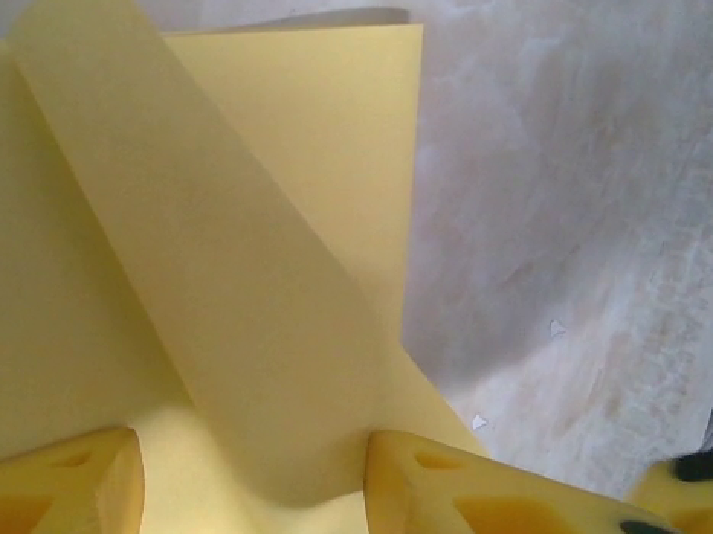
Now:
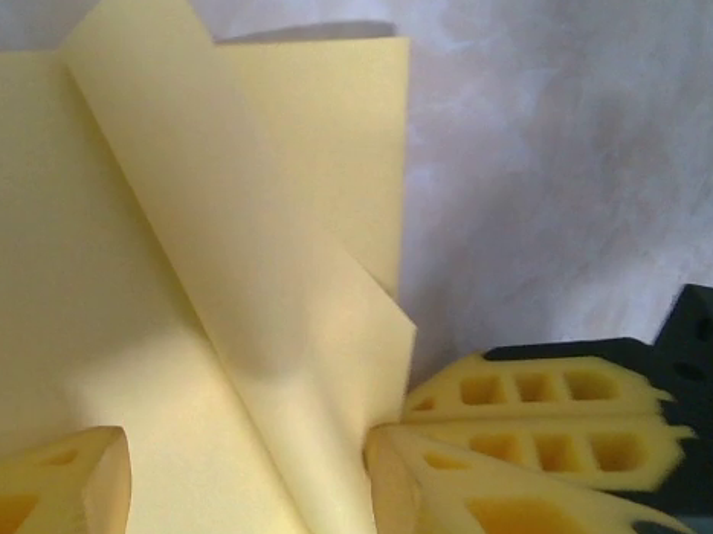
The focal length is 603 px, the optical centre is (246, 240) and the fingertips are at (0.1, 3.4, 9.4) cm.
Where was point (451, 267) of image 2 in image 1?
[446, 256]
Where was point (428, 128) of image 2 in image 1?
[428, 105]
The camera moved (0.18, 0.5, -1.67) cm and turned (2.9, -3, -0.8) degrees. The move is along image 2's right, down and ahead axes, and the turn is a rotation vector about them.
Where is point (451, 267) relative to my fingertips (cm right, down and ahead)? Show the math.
Match in image 1: (446, 256)
Lens distortion: small
With the camera's turn undone = (446, 256) rotated by (-2.9, 3, 0.8) degrees = (482, 290)
Shift in x = 482 - 451 = 31 px
Pixels from centre = 482 - 246 = 236 px
Depth = (focal length · move right - pixels from centre · move ahead) / shift = (603 · 0.18 - 236 · (-1.67)) / 31 = (108.54 - (-394.12)) / 31 = 502.66 / 31 = 16.2 cm
Right of the camera = (x - centre x) · depth / focal length = (451 - 246) · 16.2 / 603 = 5.5 cm
Down from the camera = (y - centre y) · depth / focal length = (267 - 240) · 16.2 / 603 = 0.7 cm
Offset = (right, down, depth) - fingertips = (5.5, 0.7, 16.2) - (0.1, 3.4, 9.4) = (5.4, -2.7, 6.8) cm
Between the fingers? no
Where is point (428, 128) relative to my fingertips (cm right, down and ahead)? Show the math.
Match in image 1: (428, 105)
Lens distortion: small
With the camera's turn undone = (428, 105) rotated by (-2.9, 3, 0.8) degrees = (463, 137)
Shift in x = 463 - 428 = 35 px
Pixels from centre = 463 - 246 = 217 px
Depth = (focal length · move right - pixels from centre · move ahead) / shift = (603 · 0.18 - 217 · (-1.67)) / 35 = (108.54 - (-362.39)) / 35 = 470.93 / 35 = 13.5 cm
Right of the camera = (x - centre x) · depth / focal length = (428 - 246) · 13.5 / 603 = 4.1 cm
Down from the camera = (y - centre y) · depth / focal length = (128 - 240) · 13.5 / 603 = -2.5 cm
Offset = (right, down, depth) - fingertips = (4.1, -2.5, 13.5) - (0.1, 3.4, 9.4) = (4.0, -5.9, 4.1) cm
Between the fingers? no
